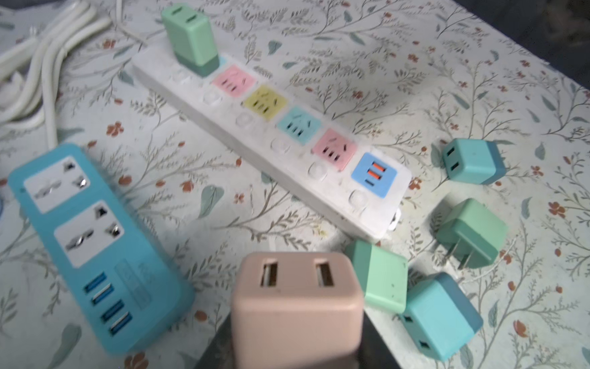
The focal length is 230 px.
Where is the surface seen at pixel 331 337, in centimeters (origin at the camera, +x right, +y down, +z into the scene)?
(1.1, 4.2, 6.6)

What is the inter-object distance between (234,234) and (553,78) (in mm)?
530

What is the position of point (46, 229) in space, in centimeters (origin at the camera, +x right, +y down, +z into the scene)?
(-17.1, 2.9, 15.6)

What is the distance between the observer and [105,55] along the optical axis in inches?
10.80

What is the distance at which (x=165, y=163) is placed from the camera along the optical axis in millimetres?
221

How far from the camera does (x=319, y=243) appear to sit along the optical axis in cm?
20.3

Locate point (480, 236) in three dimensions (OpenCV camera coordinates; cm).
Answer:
(15.9, 4.2, 19.3)

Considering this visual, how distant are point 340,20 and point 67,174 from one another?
39.4cm

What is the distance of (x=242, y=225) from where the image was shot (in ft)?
0.665

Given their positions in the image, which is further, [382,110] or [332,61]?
[332,61]

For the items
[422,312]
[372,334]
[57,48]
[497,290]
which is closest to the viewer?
[372,334]

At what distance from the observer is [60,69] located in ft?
0.846

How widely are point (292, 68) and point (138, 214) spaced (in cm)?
23.8

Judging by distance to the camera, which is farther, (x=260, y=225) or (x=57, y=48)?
(x=57, y=48)

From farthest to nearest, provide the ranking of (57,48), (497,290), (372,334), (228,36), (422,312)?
(228,36) > (57,48) > (497,290) > (422,312) > (372,334)

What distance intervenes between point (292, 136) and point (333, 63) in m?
0.163

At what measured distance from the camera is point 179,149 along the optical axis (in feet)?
0.751

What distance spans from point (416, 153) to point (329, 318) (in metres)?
0.247

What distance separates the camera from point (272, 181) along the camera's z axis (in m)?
0.225

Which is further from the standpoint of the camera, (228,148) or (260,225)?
(228,148)

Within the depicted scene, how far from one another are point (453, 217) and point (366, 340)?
0.184m

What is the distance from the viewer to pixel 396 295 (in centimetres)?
16.6

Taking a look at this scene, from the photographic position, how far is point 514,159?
0.897ft
